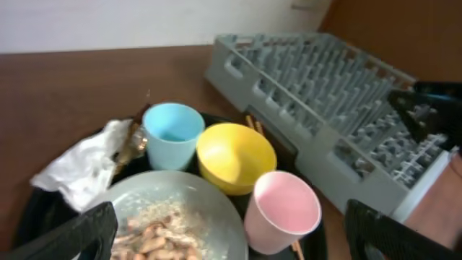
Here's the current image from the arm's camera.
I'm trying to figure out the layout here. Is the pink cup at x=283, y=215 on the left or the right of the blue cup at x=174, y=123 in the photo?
right
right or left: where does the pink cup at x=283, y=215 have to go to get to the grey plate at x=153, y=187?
left
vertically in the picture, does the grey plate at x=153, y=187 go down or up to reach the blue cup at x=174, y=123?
up
